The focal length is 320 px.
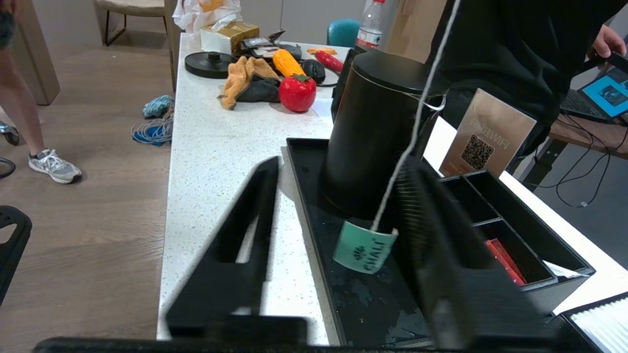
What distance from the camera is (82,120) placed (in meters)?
2.06

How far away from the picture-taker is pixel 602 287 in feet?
1.29

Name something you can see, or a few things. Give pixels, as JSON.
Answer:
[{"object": "green tag", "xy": [366, 250]}]

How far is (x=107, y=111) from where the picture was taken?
218.1 centimetres

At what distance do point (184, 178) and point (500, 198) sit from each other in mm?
419

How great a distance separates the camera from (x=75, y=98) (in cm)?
228.7

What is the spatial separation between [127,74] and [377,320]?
3097mm

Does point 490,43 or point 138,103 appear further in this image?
point 138,103

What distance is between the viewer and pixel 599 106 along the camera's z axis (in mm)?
1050

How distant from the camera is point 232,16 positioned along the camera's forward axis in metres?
0.85

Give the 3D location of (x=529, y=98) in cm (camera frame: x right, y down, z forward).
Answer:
(46.3, -16.5, 68.2)

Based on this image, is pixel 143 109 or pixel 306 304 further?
pixel 143 109

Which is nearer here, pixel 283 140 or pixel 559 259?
pixel 559 259

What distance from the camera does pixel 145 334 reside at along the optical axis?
1.04 metres

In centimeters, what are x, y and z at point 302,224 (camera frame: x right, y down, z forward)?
(-1.7, 6.4, 41.1)

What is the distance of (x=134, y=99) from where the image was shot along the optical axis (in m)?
2.36

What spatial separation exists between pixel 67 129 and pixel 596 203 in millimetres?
2743

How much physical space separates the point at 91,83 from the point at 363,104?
2.91 metres
